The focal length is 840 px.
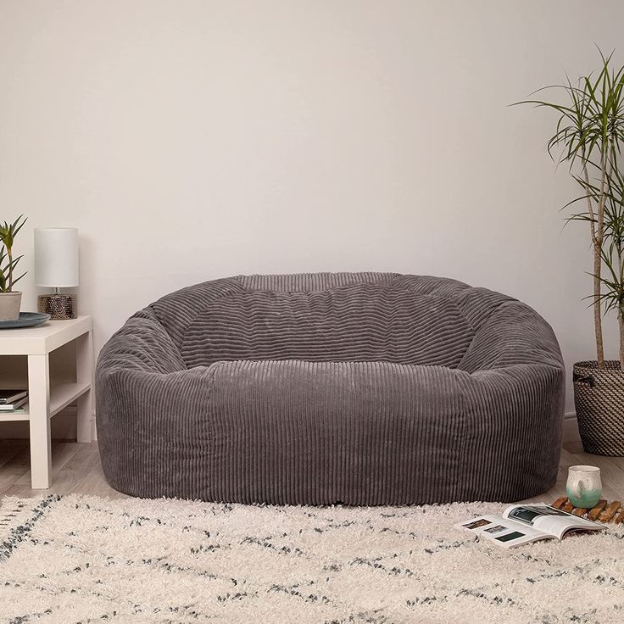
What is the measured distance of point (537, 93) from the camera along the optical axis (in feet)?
13.3

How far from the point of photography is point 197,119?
392 cm

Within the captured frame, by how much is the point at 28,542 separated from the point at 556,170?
9.74 ft

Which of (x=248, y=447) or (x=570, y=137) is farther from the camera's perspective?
(x=570, y=137)

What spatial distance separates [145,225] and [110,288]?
0.34 m

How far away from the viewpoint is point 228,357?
354 cm

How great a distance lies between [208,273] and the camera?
399 cm

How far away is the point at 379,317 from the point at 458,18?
4.98 feet

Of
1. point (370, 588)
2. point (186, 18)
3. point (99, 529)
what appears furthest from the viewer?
point (186, 18)

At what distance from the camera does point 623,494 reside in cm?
304

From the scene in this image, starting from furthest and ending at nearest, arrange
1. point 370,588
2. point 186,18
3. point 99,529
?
1. point 186,18
2. point 99,529
3. point 370,588

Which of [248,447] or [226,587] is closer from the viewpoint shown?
[226,587]

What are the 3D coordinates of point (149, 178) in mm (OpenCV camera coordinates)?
(-759, -624, 3918)

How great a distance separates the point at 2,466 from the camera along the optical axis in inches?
135

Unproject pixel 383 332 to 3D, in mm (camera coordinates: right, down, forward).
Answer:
(309, 90, 3611)

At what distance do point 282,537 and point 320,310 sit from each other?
137 centimetres

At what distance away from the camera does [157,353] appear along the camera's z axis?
3.23m

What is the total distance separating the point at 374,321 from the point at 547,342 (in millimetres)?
764

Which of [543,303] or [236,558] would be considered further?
[543,303]

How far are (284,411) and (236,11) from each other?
207 centimetres

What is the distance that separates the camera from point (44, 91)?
3.84 metres

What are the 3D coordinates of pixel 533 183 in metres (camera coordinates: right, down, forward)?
(1.09, -0.63, 4.11)

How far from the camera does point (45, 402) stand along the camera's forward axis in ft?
10.1
